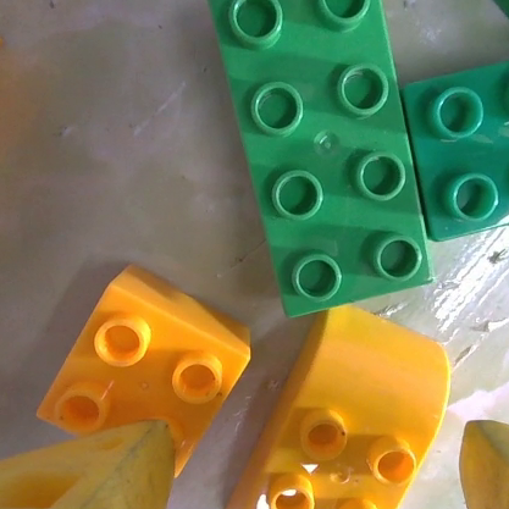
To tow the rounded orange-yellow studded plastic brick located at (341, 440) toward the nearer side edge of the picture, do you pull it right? Yes
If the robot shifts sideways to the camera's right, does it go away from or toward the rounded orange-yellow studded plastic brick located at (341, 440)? Toward
